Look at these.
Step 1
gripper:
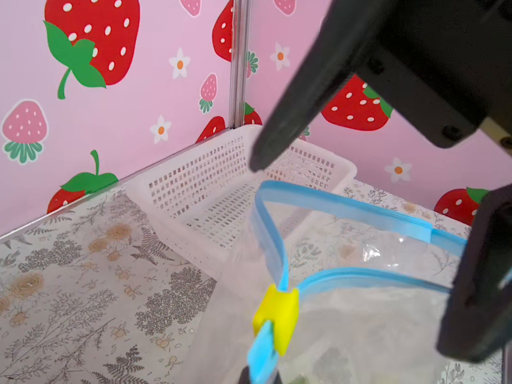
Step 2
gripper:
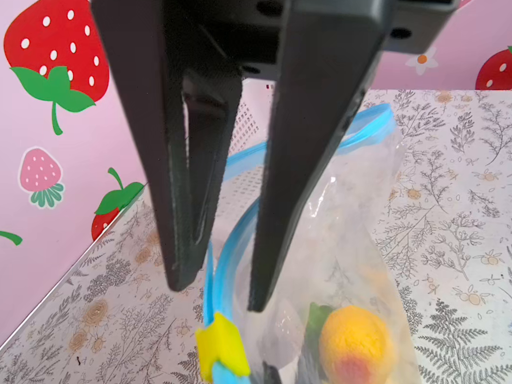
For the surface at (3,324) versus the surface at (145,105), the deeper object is the surface at (3,324).
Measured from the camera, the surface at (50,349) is 48.6 centimeters away.
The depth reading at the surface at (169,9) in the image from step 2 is 7.7 centimeters.
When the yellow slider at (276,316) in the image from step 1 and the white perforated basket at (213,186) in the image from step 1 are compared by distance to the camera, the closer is the yellow slider.
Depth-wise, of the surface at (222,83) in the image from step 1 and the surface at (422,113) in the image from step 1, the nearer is the surface at (422,113) in the image from step 1.
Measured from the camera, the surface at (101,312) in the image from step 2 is 50.7 centimeters away.
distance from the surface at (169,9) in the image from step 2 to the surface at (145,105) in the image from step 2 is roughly 2.2 centimeters
